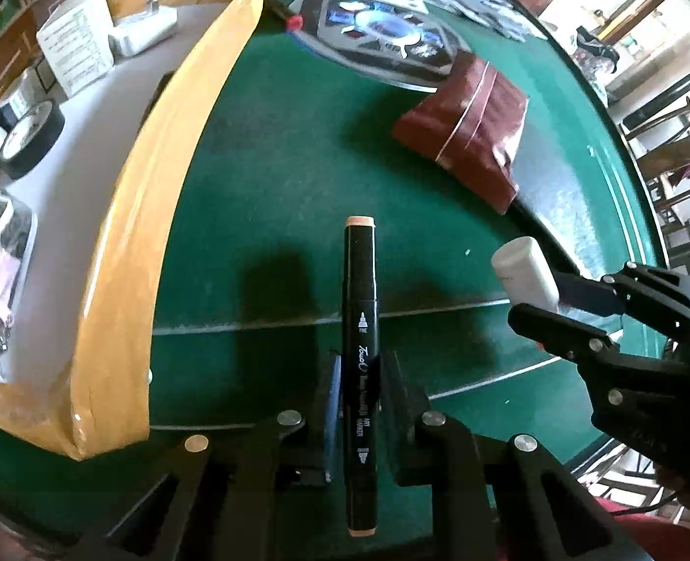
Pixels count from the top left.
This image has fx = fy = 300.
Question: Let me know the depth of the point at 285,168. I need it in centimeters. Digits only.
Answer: 15.3

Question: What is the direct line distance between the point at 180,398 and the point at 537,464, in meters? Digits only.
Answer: 0.140

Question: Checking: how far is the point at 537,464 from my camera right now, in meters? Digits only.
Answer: 0.053

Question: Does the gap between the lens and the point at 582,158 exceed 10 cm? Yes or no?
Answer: yes

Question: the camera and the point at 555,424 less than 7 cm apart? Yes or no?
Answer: no

